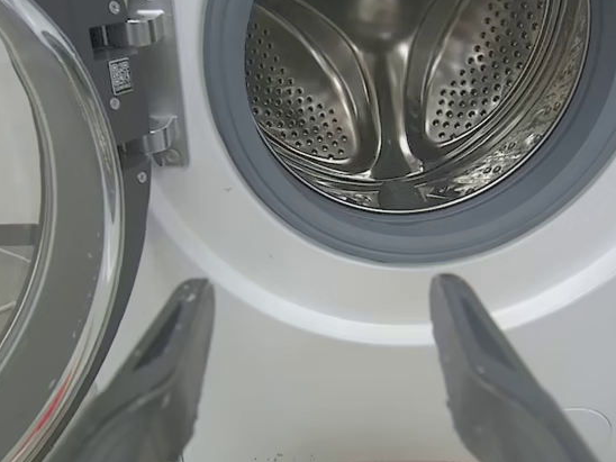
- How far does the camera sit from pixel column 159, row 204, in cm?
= 47.3
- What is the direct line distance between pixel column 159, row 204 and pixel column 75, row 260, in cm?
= 13.7
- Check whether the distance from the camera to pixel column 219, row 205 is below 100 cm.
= yep
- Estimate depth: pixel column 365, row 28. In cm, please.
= 77.7
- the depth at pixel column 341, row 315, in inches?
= 21.0
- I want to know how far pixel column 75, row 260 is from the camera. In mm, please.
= 343
